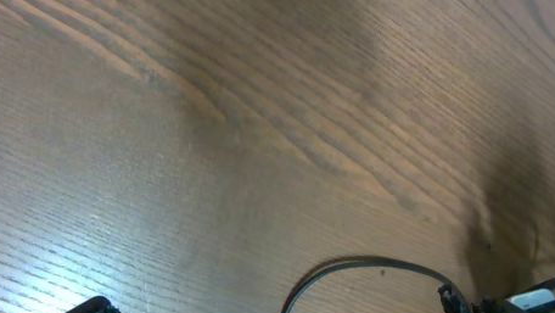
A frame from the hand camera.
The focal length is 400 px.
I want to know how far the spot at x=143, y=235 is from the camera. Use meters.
0.275 m

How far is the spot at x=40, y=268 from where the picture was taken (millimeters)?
258 mm

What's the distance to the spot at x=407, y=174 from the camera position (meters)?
0.334 m

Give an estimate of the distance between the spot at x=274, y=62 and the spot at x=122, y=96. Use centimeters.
11.1 cm

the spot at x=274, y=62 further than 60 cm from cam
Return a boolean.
false

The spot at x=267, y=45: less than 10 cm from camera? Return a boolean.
false

